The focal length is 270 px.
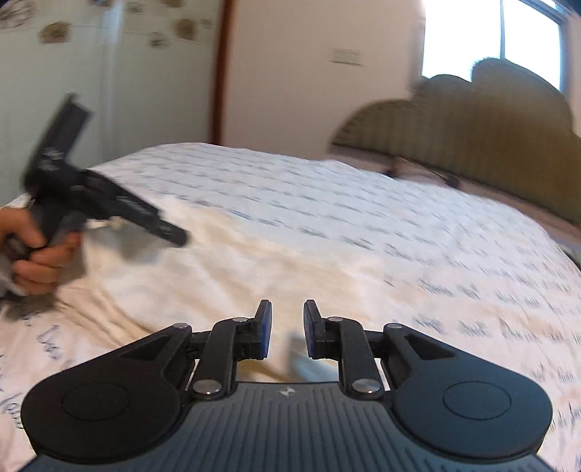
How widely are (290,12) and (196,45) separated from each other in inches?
23.23

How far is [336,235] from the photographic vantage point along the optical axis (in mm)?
386

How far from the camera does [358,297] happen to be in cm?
26.5

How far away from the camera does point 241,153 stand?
0.800 m

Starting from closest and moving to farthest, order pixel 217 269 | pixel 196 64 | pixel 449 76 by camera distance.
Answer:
pixel 217 269, pixel 449 76, pixel 196 64

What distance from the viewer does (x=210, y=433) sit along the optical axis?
43 millimetres

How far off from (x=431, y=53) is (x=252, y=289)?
64.14 inches

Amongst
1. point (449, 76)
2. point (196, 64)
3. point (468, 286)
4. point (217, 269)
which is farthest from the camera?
point (196, 64)

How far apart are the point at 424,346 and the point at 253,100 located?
68.20 inches

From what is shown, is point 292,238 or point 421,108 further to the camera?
point 421,108

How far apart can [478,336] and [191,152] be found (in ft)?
2.720

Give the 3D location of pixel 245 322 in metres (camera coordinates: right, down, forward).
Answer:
(-0.016, 0.029, 0.097)

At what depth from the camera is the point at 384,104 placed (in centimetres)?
125.1

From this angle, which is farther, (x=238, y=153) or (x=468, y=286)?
(x=238, y=153)

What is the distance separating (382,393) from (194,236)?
0.905ft

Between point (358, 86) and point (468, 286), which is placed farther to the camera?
point (358, 86)

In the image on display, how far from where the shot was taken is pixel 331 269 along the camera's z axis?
29.3 cm

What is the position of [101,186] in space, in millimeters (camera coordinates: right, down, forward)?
(-147, -45, 173)

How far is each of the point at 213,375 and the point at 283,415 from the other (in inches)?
0.86

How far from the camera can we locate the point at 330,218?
1.445 ft

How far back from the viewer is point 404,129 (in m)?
1.269

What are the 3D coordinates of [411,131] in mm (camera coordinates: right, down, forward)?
(663, -605, 1257)

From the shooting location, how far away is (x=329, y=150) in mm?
1501
